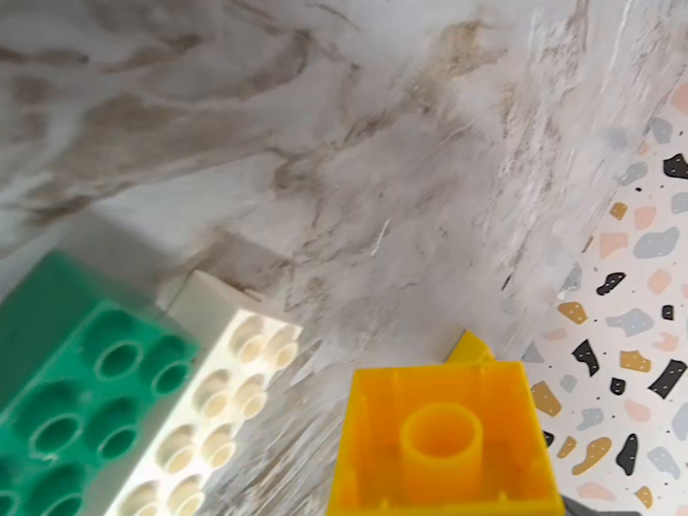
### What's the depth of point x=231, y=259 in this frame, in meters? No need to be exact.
Looks like 0.16 meters.

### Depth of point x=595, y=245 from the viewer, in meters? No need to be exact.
Looks like 0.66 meters.

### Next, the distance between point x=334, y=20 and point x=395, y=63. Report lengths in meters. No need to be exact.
Roughly 0.03 meters.

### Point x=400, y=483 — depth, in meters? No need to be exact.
I'd estimate 0.07 meters.

